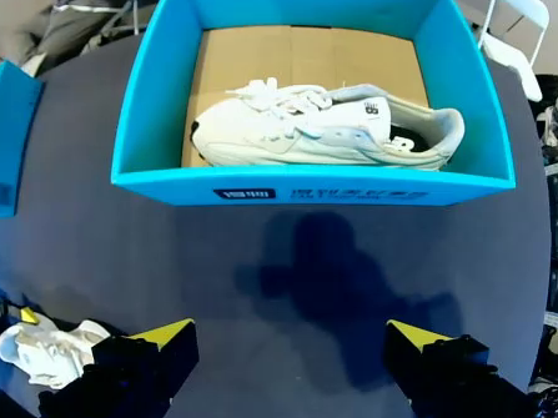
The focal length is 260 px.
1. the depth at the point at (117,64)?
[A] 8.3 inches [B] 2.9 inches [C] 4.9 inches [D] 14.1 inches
D
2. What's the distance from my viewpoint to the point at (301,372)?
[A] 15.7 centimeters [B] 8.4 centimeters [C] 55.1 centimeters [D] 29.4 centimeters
D
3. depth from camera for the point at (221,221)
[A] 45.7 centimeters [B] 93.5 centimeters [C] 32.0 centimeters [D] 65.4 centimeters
C
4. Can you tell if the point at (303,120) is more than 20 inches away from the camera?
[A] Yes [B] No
B
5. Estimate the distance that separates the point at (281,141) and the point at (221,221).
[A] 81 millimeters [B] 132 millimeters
B
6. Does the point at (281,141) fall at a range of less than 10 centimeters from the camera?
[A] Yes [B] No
B
